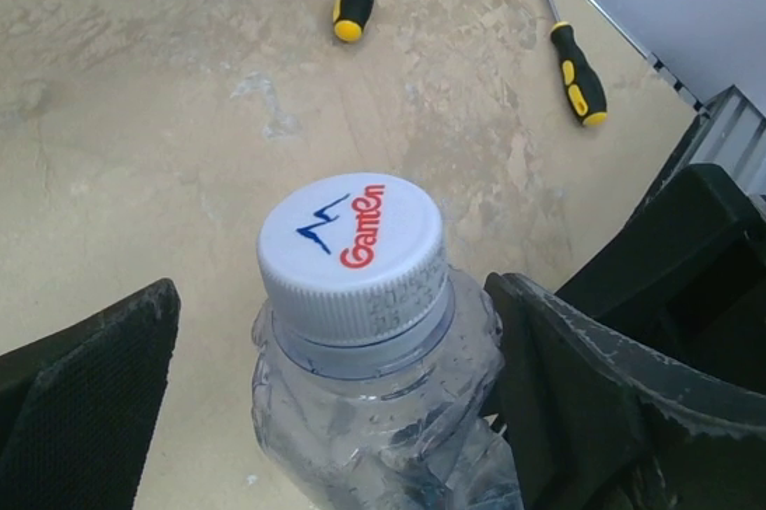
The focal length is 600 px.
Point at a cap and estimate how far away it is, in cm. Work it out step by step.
Pixel: (349, 243)
Endpoints: (262, 278), (443, 242)
Size in pixels = √((443 − 262)² + (278 − 242)²) = 185 px
True size ≈ 3.3 cm
Distance from the camera = focal length × true size / size in pixels = 600 × 3.3 / 185 = 10.7 cm
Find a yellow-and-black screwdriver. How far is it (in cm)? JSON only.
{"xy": [580, 81], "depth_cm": 52.1}
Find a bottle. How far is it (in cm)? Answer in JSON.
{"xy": [378, 321], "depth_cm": 10.4}
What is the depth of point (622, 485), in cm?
7.6
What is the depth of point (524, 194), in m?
0.48
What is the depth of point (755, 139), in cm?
61.1
